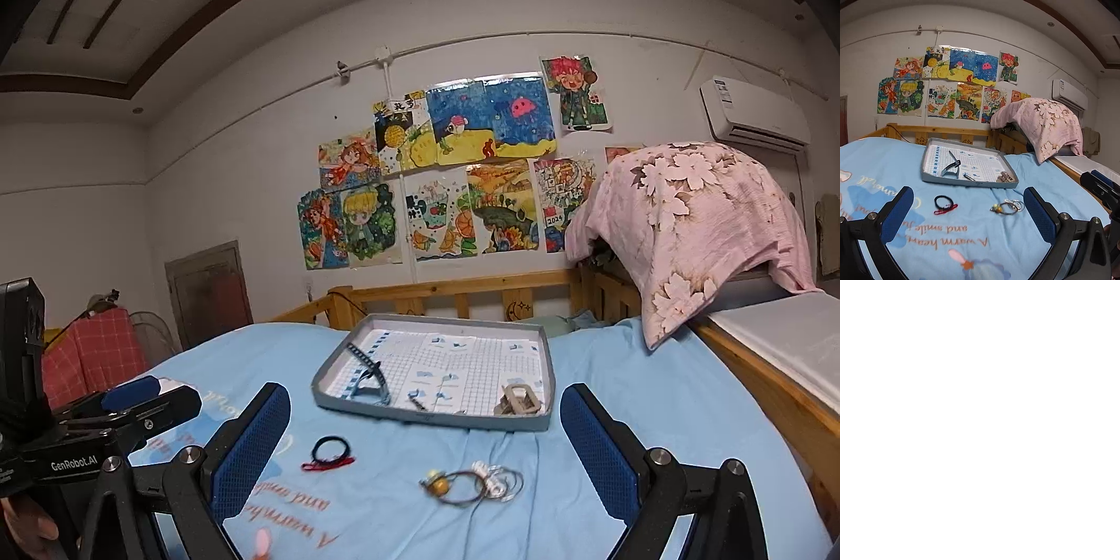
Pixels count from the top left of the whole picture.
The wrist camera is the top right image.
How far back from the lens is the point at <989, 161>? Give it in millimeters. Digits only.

591

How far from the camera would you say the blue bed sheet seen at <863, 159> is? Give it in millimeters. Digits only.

301

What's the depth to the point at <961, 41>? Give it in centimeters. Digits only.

107.7

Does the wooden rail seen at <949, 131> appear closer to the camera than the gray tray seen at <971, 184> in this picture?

No.

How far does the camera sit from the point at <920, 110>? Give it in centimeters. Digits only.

115.0

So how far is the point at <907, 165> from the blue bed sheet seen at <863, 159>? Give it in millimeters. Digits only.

161

